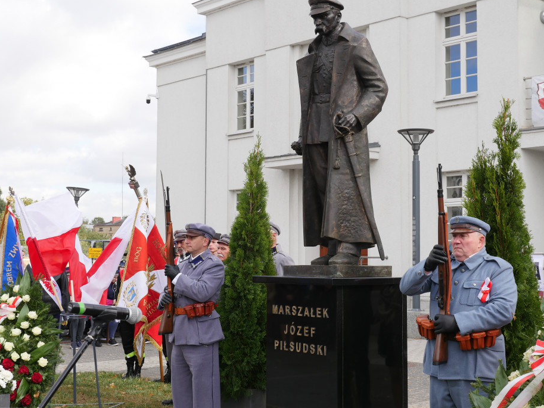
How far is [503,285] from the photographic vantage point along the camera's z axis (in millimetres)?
4255

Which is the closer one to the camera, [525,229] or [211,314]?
[525,229]

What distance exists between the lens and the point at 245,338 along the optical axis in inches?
255

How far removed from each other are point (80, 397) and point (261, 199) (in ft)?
12.7

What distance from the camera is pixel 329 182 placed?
4980 millimetres

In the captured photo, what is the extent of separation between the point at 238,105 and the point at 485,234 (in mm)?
16780

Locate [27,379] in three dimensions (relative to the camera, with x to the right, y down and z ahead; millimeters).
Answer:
(-2244, 1615, 6155)

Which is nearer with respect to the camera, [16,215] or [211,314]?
[211,314]

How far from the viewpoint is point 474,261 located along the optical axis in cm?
442

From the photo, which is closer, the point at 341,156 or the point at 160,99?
the point at 341,156

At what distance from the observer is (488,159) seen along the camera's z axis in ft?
16.9

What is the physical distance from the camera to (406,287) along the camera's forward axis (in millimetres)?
4535

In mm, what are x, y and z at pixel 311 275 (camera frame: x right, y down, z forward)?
(292, 523, 4881)

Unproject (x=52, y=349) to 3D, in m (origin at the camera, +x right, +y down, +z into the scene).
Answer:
(-2.13, 1.41, 6.50)

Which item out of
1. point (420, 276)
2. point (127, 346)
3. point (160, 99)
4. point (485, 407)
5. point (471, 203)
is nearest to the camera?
point (485, 407)

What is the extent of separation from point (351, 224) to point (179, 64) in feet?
64.1

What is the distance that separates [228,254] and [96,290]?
2.34 meters

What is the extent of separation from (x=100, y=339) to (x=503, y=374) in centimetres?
1198

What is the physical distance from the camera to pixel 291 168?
18.3 meters

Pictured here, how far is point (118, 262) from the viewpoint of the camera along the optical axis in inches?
325

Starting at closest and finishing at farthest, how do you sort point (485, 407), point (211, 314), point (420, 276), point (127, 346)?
point (485, 407) → point (420, 276) → point (211, 314) → point (127, 346)

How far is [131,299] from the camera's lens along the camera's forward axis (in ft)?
26.6

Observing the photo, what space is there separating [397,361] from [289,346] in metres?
0.78
